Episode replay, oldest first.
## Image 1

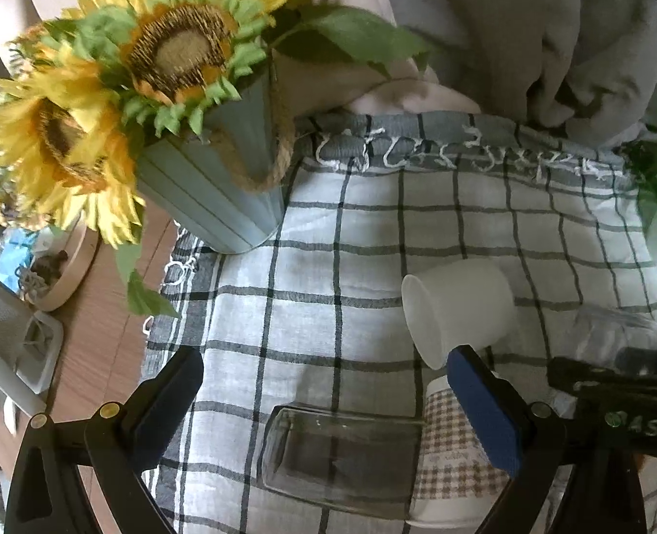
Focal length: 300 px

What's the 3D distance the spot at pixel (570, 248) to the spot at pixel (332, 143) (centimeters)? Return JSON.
{"estimate_cm": 26.9}
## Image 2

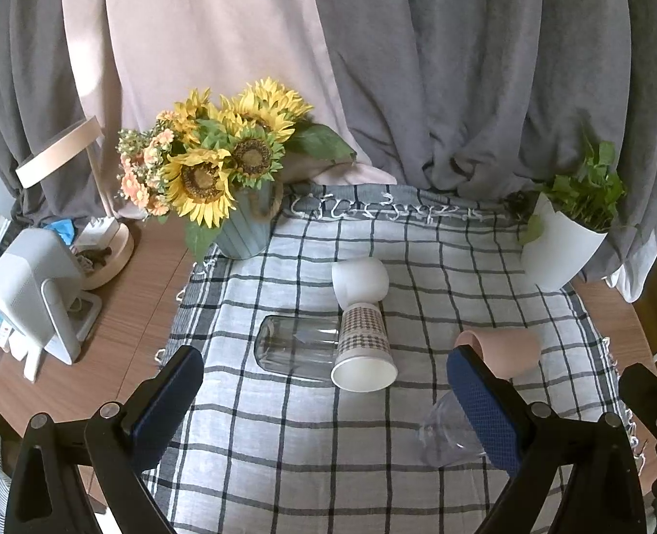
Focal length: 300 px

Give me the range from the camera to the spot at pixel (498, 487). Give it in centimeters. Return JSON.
{"estimate_cm": 22.1}
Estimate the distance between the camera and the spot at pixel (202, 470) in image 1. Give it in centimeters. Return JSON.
{"estimate_cm": 17.0}
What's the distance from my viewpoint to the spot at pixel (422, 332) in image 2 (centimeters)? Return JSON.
{"estimate_cm": 39.1}
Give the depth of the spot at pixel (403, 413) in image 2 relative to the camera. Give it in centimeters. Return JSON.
{"estimate_cm": 31.7}
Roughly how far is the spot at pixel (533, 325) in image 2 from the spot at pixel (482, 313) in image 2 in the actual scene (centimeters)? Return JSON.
{"estimate_cm": 8.5}
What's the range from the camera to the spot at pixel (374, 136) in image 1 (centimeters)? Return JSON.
{"estimate_cm": 29.3}
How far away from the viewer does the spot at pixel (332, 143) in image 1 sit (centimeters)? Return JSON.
{"estimate_cm": 29.5}
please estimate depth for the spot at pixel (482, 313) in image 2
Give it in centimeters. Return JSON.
{"estimate_cm": 39.0}
